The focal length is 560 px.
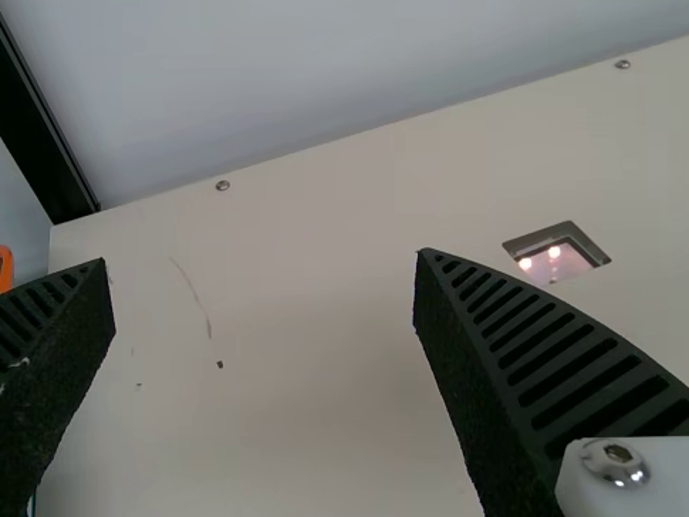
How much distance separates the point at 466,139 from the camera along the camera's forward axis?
0.529 m

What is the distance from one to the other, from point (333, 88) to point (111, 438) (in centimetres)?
38.2

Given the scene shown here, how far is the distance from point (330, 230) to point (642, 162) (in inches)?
10.67

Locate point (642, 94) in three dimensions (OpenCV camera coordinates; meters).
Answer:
(0.285, -0.157, 0.548)

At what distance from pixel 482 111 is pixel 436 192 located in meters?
0.128

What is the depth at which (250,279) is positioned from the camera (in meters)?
0.435

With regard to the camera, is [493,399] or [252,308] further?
[252,308]

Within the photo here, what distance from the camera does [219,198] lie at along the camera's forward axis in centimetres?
50.4

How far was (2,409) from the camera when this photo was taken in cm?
8.2

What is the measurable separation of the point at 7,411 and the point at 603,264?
16.19 inches

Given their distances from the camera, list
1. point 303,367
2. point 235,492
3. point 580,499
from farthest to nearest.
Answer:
point 303,367 > point 235,492 > point 580,499

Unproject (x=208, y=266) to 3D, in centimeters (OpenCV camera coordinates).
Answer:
(-11.2, 0.6, 44.8)

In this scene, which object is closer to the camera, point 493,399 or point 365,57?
point 493,399

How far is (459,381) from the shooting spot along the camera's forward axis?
4.21 inches

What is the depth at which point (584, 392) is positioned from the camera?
0.088m

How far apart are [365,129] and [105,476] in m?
0.418

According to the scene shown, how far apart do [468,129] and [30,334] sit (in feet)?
1.626

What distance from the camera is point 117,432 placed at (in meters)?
0.353

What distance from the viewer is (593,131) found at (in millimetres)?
519

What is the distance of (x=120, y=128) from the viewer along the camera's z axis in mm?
510

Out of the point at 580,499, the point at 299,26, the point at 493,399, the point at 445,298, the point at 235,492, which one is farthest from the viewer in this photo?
the point at 299,26

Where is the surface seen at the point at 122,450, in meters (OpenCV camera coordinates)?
(-0.142, 0.123, 0.344)

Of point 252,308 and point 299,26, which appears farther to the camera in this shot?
point 299,26
